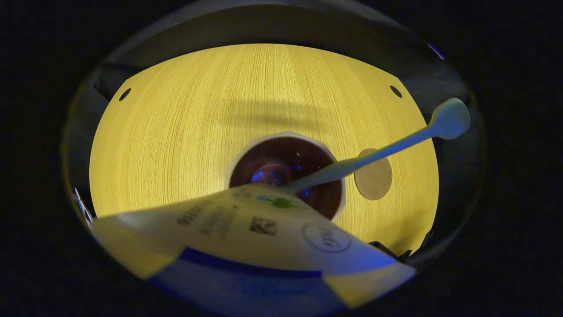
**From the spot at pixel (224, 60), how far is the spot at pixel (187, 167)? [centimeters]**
Around 32.8 centimeters.

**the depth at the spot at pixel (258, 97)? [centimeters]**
Around 25.3 centimeters.

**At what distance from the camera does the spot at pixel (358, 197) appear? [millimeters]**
Around 248 millimeters.

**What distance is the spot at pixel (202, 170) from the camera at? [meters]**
Around 0.217 meters.

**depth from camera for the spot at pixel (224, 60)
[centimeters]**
Around 26.5 centimeters.

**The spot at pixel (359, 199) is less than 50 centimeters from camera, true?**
Yes.

